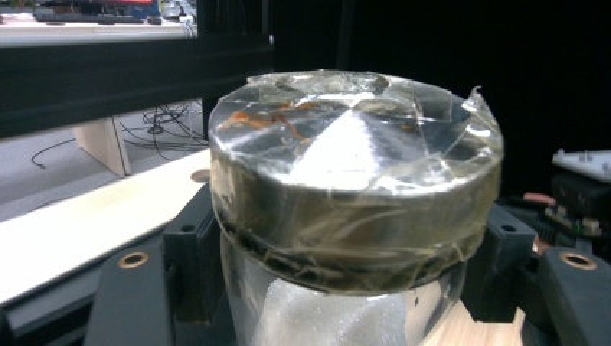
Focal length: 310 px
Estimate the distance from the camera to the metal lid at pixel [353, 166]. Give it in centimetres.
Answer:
About 5.3 cm.
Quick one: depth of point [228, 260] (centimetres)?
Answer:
About 7.5 cm.
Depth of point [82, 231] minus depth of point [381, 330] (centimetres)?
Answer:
About 33.0 cm.
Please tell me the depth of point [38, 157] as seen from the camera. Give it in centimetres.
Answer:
About 176.7 cm.
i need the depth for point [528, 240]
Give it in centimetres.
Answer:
About 7.4 cm.
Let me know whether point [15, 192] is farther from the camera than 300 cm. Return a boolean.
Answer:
False
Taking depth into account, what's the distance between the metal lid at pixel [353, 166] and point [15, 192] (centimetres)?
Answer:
About 197.8 cm.
